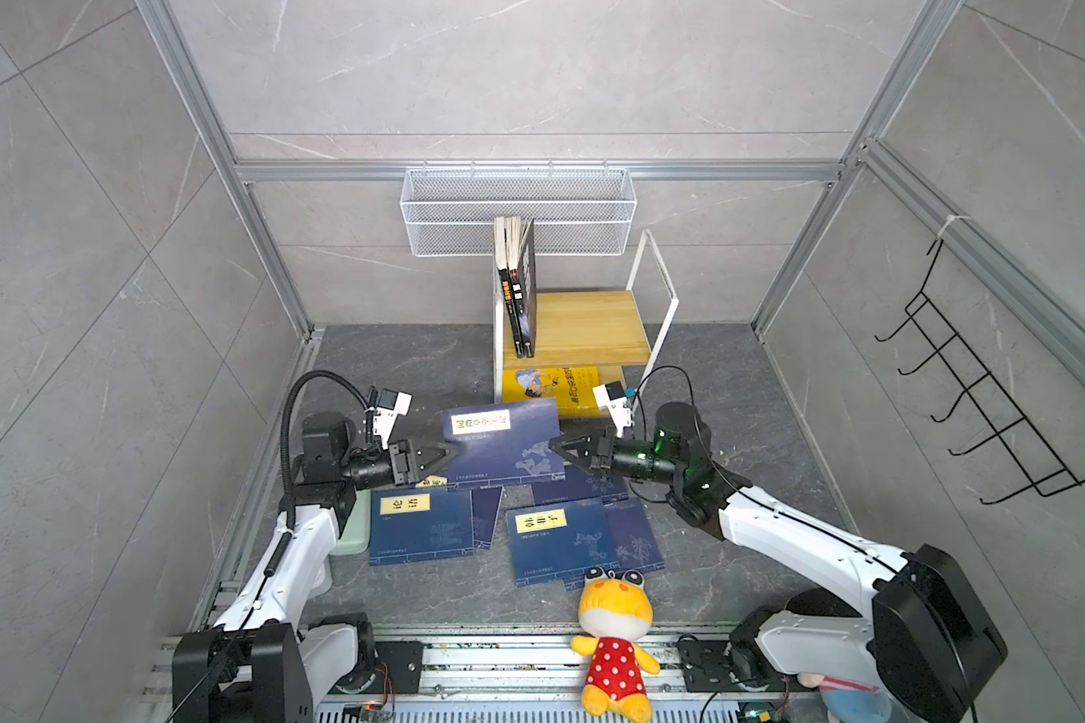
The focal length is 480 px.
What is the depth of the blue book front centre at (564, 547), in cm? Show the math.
Actual size ~ 14.2 cm
Edge pixels: (559, 505), (568, 589)
Size in pixels = sqrt((568 - 559)**2 + (589 - 505)**2) = 84 px
Depth = focal length * actual size / size in pixels = 480 * 14.2 / 84 = 81.1 cm
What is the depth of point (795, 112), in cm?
88.6
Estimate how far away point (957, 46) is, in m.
0.75
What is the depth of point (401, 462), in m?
0.69
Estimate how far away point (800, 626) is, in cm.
59.5
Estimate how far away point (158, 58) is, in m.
0.77
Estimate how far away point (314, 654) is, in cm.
54.4
